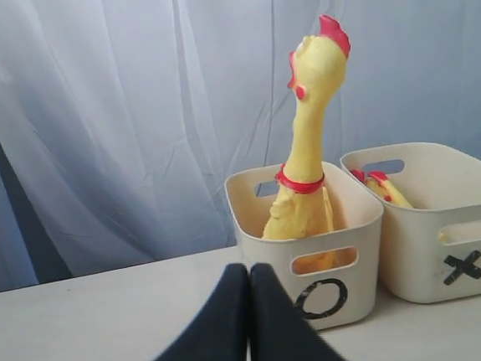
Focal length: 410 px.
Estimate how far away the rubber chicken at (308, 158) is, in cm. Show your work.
Real size: about 23.2 cm
Opposite edges: (297, 237), (330, 18)
Size in the image = sqrt((330 - 297)^2 + (237 - 18)^2) = 221 px
Distance = focal length * real size / size in the image = 410 * 23.2 / 221 = 43.0 cm
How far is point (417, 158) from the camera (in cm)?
72.5
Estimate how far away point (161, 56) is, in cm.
75.7
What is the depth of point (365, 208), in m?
0.558
